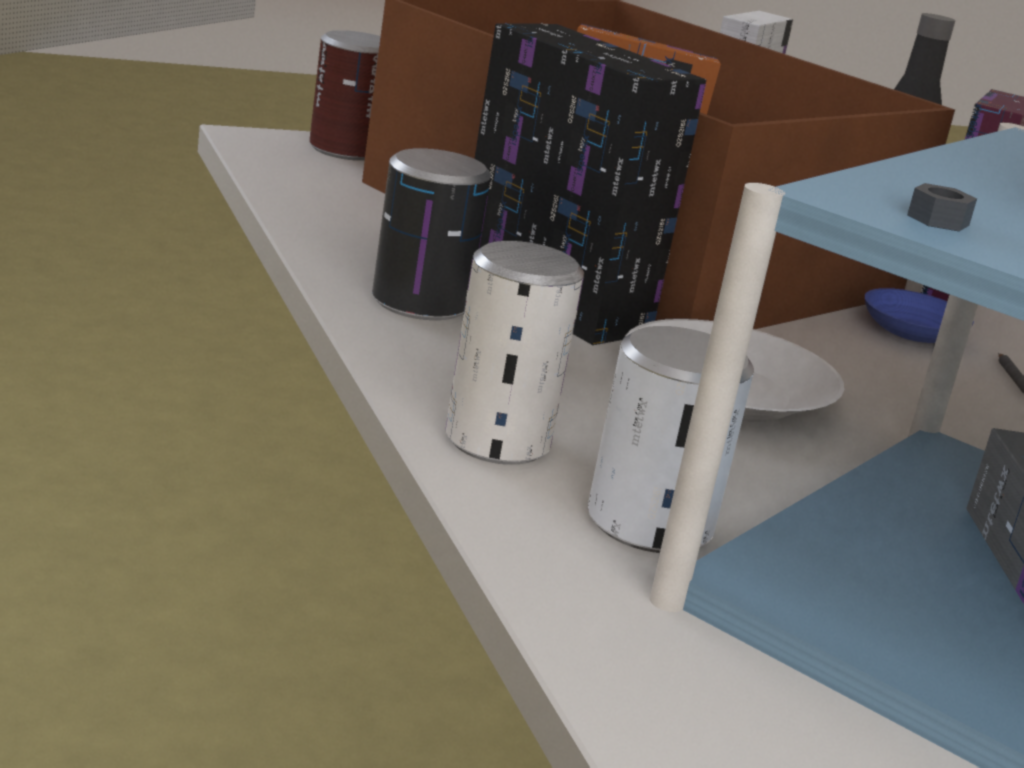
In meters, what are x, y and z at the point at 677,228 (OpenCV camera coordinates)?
(0.124, -0.116, 1.138)

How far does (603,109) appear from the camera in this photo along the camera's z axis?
42.37 inches

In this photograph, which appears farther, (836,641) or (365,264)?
(365,264)

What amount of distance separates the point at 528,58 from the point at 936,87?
1.415ft

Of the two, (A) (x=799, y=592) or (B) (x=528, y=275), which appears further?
(B) (x=528, y=275)

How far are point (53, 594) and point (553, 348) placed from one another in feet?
5.532

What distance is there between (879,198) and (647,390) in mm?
161

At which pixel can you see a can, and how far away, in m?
(655, 435), 0.817 m

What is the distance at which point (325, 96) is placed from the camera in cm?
144.4

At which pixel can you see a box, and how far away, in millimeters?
[588,163], 1095 millimeters

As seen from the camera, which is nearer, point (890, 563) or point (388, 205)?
point (890, 563)

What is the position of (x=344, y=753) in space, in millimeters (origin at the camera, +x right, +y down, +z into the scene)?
(-234, 516, 2127)

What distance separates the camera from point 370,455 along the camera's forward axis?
297.8cm

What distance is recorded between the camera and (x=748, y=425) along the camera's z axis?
3.387ft

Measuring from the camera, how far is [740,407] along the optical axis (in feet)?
2.708

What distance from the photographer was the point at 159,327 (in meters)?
3.383

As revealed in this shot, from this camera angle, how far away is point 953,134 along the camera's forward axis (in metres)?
6.786

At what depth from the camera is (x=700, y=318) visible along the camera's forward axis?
45.38 inches

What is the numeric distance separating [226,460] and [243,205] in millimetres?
1608
